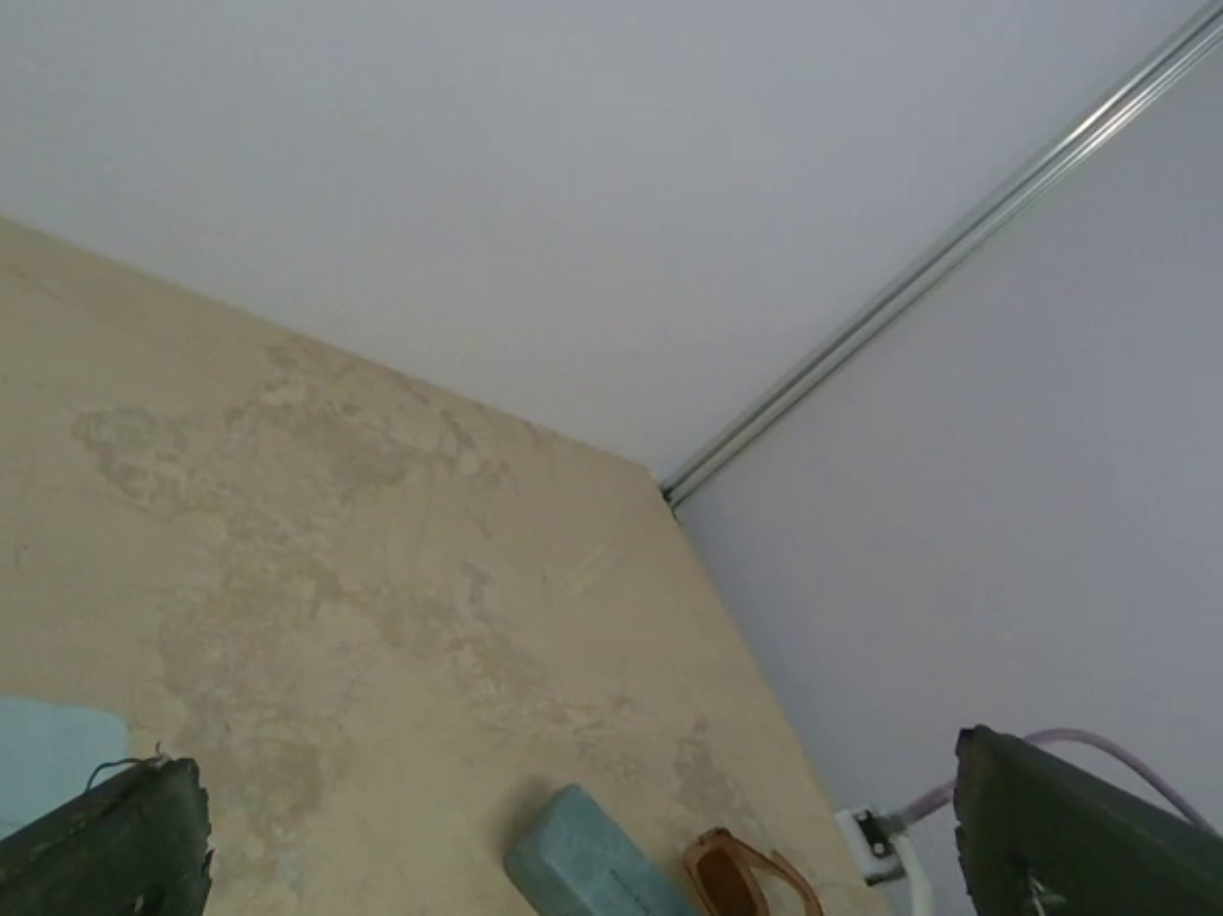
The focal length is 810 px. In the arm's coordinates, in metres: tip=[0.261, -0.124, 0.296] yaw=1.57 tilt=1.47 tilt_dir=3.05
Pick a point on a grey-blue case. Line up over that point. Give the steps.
Grey-blue case: at (604, 894)
Spot straight below the gripper: below the picture
Offset right in the picture ≈ 0.244 m
Offset up in the picture ≈ 0.194 m
Picture right, in the arm's axes = (cos(yaw), sin(yaw)) = (cos(1.57), sin(1.57)) = (0.001, 1.000)
Picture up, in the arm's axes = (-sin(yaw), cos(yaw)) = (-1.000, 0.001)
Move = offset right × picture right + offset up × picture up = 0.244 × (0.001, 1.000) + 0.194 × (-1.000, 0.001) = (-0.194, 0.244) m
Target = tip + move = (0.261, -0.124) + (-0.194, 0.244) = (0.067, 0.120) m
Distance to move = √((-0.194)² + 0.244²) = 0.312 m
Lined up before moving (within 0.02 m)? 0.312 ≥ 0.02, so no
